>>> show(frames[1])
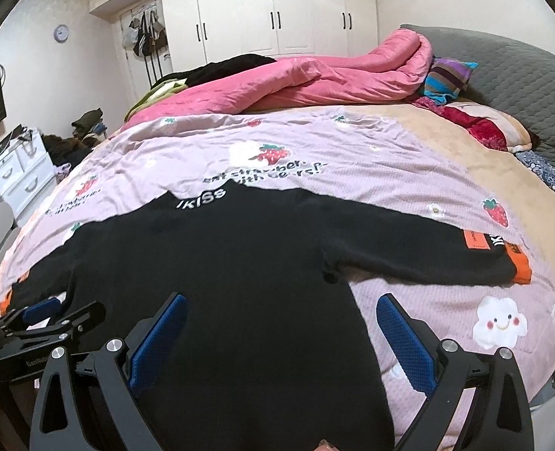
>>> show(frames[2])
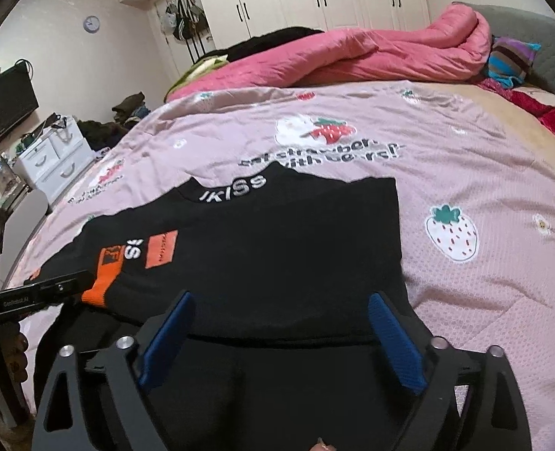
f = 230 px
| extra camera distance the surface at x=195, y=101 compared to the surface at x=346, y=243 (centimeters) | 39.4 |
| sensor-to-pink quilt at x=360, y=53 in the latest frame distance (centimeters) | 66.9 |
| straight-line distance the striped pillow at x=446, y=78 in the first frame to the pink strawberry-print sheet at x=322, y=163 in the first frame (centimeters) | 107.6 |
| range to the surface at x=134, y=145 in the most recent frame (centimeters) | 59.5 |
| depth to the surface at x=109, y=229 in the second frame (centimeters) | 29.4 |
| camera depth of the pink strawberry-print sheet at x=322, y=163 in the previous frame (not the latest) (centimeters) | 46.2 |
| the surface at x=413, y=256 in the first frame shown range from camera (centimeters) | 25.7 |
